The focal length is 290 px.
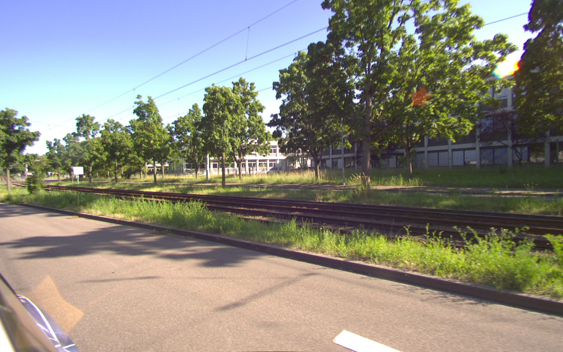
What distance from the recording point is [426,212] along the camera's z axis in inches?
410

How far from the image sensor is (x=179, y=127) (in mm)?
45072

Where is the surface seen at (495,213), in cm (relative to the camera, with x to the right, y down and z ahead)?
(730, 123, 975)

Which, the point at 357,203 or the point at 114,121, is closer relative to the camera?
the point at 357,203

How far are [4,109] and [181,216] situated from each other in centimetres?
2923

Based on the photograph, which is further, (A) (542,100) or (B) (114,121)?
(B) (114,121)

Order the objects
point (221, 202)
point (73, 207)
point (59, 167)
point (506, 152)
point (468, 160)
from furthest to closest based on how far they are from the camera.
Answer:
1. point (59, 167)
2. point (468, 160)
3. point (506, 152)
4. point (221, 202)
5. point (73, 207)

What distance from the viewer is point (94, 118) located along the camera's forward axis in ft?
157

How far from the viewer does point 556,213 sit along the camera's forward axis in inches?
360

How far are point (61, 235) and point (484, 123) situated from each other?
133 ft

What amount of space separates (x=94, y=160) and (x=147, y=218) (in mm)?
46262

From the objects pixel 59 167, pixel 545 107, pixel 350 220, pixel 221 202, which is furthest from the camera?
pixel 59 167

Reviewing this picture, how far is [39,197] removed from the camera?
681 inches

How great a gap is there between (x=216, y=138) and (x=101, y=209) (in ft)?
38.7

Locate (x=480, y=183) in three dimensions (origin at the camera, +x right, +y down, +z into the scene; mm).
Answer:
(14799, 583, 21327)

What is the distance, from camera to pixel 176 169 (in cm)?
7772

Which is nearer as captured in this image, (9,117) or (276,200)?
(276,200)

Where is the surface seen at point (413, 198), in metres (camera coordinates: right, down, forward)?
(6.42, 1.06, 13.78)

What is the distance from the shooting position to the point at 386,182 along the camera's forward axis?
2580cm

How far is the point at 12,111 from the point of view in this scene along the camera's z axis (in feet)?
85.8

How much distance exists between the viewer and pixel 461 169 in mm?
35144

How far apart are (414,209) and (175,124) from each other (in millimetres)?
43389

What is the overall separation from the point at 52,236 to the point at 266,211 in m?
7.57
